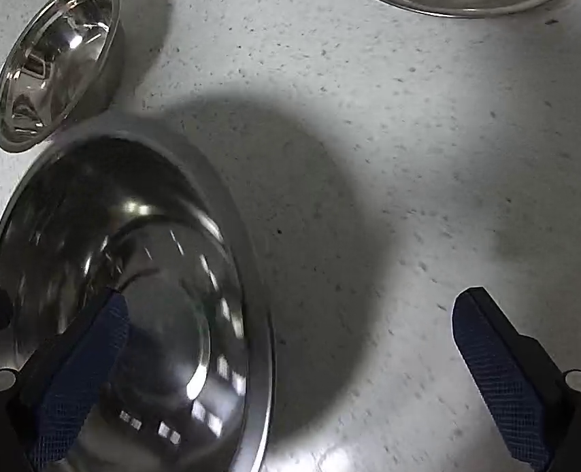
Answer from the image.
the surface at <411, 268> distance to camera:
0.172 m
line length the surface at <5, 381> to the surface at <506, 347>:
0.109 m
range to the surface at <247, 173>:
0.206 m
